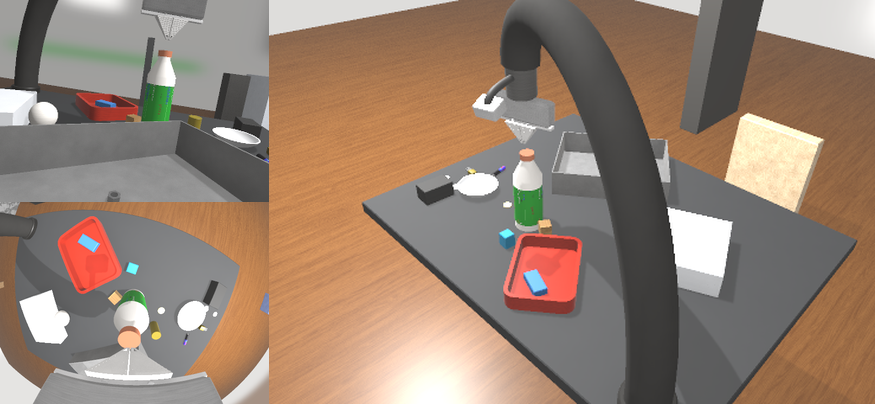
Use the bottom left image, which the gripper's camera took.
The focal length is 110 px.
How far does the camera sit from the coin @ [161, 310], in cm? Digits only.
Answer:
31.9
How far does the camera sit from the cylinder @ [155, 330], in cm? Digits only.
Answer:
28.2
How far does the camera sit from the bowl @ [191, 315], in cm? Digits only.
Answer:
32.1
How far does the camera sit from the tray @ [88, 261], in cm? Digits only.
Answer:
27.9
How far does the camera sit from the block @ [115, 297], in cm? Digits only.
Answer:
28.6
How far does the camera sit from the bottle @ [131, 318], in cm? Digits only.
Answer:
16.4
